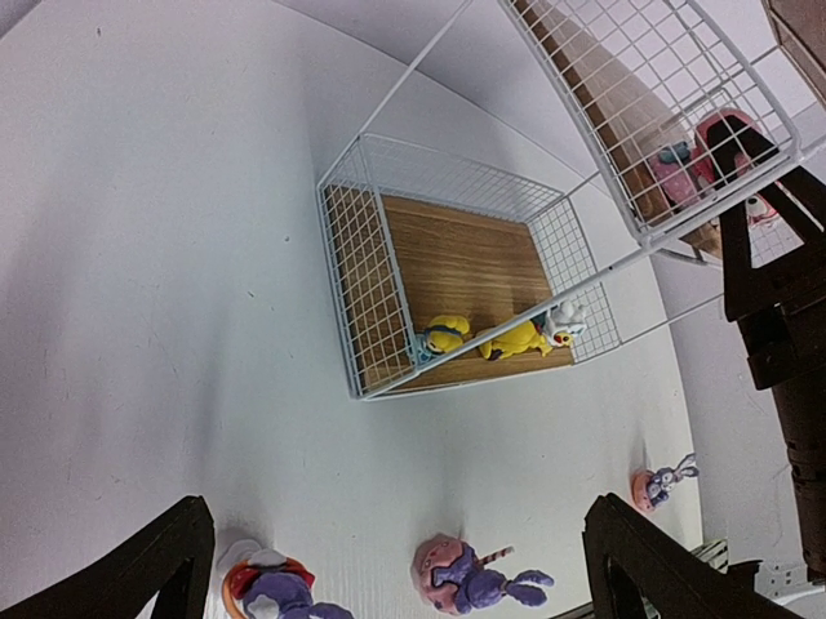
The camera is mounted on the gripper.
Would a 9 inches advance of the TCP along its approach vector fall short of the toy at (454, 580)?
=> No
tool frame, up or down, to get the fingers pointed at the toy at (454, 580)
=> Down
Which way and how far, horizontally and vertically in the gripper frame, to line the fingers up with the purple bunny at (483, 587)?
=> 6.0 centimetres right, 21.4 centimetres down
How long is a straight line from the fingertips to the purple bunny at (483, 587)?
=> Roughly 24.1 centimetres
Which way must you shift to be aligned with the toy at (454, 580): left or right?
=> Right
